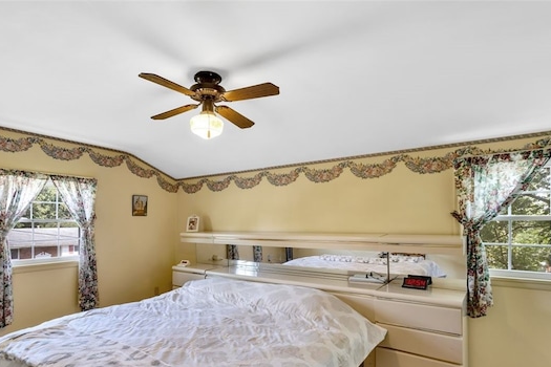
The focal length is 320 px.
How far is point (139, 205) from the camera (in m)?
4.492
